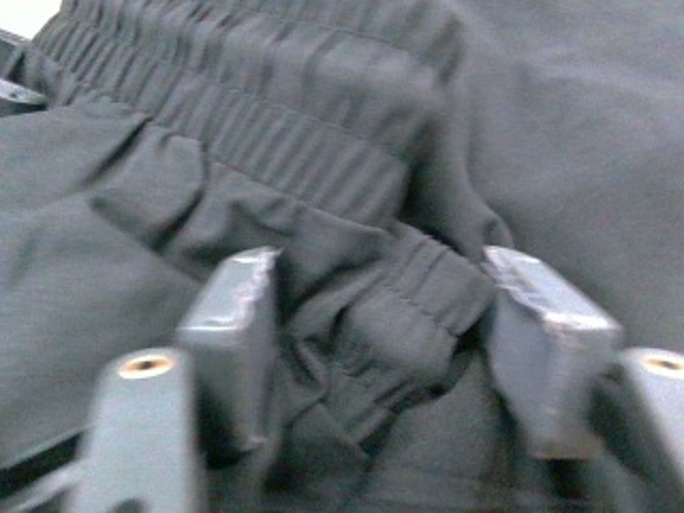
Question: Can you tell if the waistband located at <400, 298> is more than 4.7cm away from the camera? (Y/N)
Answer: Y

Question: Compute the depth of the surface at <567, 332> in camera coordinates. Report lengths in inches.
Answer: 2.7in

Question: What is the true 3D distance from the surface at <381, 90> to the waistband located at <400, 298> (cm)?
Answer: 4.9cm

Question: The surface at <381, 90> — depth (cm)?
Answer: 10.8cm

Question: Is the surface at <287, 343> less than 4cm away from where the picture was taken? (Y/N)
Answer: N

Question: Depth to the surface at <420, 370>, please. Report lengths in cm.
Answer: 9.1cm

